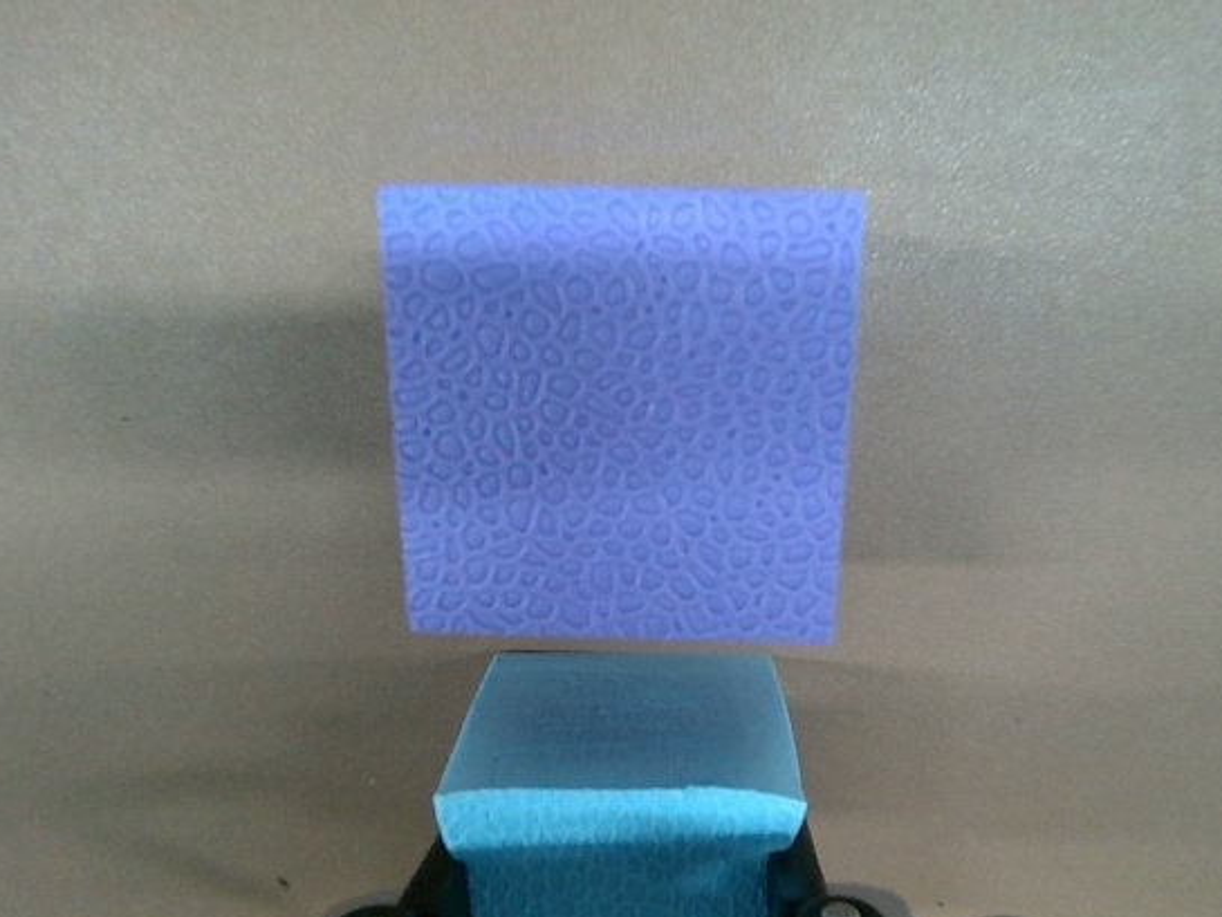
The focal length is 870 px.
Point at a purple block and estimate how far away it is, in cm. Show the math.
Pixel: (619, 359)
Opposite edges: (394, 410), (849, 417)
Span in pixels = √((849 − 394)² + (417 − 410)²) = 455 px
Physical span ≈ 5.7 cm
Distance from the camera = focal length × physical span / span in pixels = 870 × 5.7 / 455 = 10.9 cm
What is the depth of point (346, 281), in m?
0.162
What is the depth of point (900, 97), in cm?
15.0
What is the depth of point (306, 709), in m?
0.188
